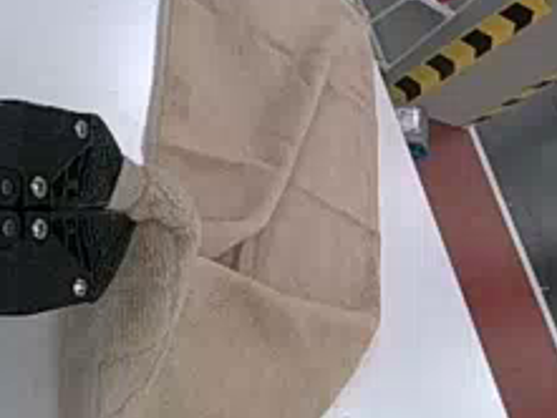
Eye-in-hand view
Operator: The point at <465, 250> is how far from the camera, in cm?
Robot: 250.5 centimeters.
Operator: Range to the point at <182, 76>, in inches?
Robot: 19.1 inches.
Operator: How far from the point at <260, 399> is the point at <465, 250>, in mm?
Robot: 2288 millimeters.
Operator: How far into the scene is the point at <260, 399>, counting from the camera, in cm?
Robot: 39.7 centimeters.
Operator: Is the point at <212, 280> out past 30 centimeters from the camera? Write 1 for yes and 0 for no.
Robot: 1
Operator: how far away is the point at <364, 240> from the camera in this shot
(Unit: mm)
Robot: 564 millimeters.
